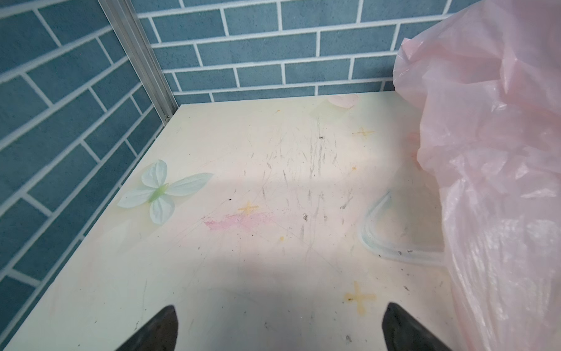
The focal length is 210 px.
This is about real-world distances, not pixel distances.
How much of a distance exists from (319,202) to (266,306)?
11.4 cm

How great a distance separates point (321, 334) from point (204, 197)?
18.8 cm

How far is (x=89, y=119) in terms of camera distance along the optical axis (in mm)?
318

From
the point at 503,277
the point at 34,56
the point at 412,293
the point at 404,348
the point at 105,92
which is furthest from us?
the point at 105,92

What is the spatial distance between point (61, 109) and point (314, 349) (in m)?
0.399

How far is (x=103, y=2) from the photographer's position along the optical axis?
0.343 m

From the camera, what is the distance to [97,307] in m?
0.182

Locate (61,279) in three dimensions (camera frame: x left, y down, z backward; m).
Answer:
(0.224, 0.099, -0.205)

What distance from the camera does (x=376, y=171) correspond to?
0.260 meters

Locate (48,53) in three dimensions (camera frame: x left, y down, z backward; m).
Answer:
(0.292, -0.144, -0.274)

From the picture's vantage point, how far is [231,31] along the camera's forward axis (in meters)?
0.377

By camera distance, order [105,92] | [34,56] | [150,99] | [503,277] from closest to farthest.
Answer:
[503,277] → [34,56] → [105,92] → [150,99]

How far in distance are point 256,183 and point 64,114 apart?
0.274 m

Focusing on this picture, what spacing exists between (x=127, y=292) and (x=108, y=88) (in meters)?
0.316

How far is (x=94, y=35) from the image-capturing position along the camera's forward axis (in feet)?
1.098

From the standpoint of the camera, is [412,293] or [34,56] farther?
[34,56]

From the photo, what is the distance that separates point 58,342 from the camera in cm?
16.5

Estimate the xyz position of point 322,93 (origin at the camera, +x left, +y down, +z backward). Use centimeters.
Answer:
(-8.5, -15.1, -43.3)

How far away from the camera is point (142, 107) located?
1.356 ft

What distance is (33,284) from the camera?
0.773 ft

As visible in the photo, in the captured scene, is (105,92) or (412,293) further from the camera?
(105,92)

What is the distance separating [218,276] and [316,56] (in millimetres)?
369
